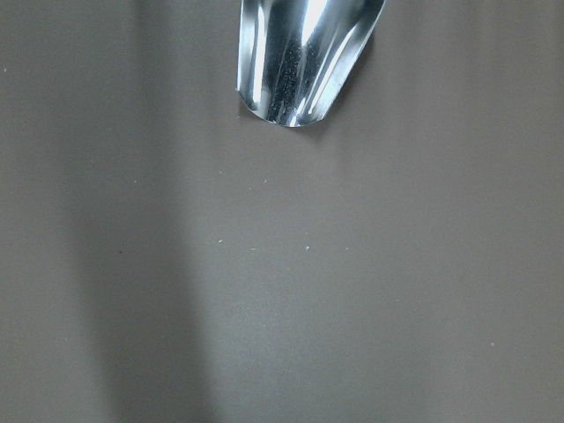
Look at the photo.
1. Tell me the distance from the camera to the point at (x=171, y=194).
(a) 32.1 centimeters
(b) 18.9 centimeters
a
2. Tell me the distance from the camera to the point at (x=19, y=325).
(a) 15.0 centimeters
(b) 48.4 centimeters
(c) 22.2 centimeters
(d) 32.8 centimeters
d
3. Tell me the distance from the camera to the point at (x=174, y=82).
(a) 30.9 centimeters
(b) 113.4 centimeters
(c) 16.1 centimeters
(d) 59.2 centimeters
a
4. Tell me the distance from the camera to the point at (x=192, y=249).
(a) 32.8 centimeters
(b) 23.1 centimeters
a
